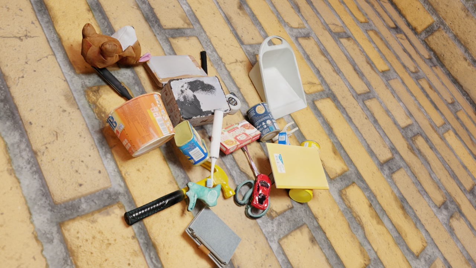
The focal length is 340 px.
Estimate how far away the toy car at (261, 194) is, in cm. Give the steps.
Endpoints: (263, 174), (258, 209)
Physical span ≈ 10.1 cm
Span in pixels = sqrt((263 - 258)^2 + (209 - 174)^2) = 35 px
Distance = focal length * physical span / span in pixels = 340 * 10.1 / 35 = 98.1 cm
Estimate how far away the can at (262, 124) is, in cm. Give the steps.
Endpoints: (254, 105), (271, 139)
Physical span ≈ 12.4 cm
Span in pixels = sqrt((271 - 254)^2 + (139 - 105)^2) = 38 px
Distance = focal length * physical span / span in pixels = 340 * 12.4 / 38 = 110.9 cm
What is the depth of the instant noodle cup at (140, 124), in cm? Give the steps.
Endpoints: (107, 123), (160, 95)
Physical span ≈ 14.9 cm
Span in pixels = sqrt((160 - 107)^2 + (123 - 95)^2) = 60 px
Distance = focal length * physical span / span in pixels = 340 * 14.9 / 60 = 84.4 cm
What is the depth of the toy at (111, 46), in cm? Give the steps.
Endpoints: (81, 50), (150, 55)
Physical span ≈ 19.2 cm
Span in pixels = sqrt((150 - 81)^2 + (55 - 50)^2) = 69 px
Distance = focal length * physical span / span in pixels = 340 * 19.2 / 69 = 94.6 cm
